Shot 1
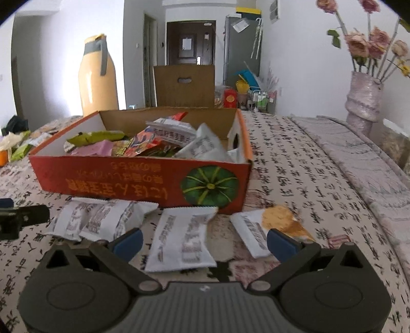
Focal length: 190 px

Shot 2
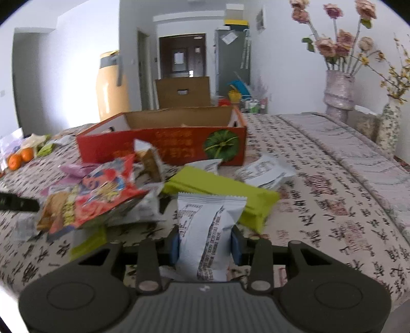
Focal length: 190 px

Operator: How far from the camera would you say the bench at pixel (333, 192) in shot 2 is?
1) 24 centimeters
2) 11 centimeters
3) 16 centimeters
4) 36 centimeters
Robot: 1
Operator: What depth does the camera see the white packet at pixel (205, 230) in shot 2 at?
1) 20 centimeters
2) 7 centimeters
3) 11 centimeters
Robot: 3
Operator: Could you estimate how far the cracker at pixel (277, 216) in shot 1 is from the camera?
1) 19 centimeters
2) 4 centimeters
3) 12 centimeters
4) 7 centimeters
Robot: 1
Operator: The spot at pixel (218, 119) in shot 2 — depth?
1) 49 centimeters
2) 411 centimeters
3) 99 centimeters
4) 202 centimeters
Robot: 1
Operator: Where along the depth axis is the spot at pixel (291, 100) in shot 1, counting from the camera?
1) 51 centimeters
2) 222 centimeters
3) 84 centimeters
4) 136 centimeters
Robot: 4
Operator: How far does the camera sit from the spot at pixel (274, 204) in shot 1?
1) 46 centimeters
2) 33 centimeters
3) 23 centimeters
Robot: 3
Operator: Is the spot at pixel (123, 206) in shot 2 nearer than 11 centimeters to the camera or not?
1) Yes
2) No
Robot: 2
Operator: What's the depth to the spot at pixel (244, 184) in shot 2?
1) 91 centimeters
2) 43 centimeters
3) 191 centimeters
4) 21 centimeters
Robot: 4
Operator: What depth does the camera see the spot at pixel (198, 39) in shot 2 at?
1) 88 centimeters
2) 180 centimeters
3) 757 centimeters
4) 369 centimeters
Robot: 4
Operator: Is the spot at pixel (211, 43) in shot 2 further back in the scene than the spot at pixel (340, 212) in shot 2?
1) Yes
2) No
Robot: 1
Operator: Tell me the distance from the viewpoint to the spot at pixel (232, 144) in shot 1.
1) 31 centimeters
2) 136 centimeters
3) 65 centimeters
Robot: 1
